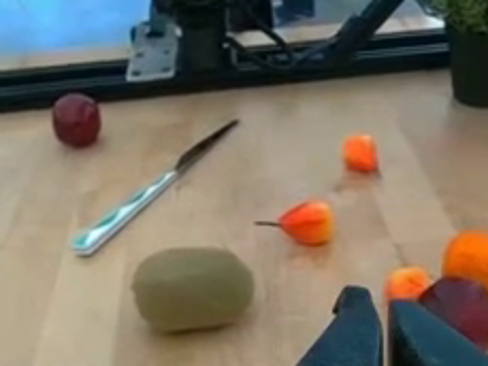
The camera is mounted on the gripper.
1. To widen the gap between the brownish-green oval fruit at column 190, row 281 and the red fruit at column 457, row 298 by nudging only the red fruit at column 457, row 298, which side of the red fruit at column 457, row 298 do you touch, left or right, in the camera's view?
left
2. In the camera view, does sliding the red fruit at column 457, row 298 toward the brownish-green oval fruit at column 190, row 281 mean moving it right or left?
left
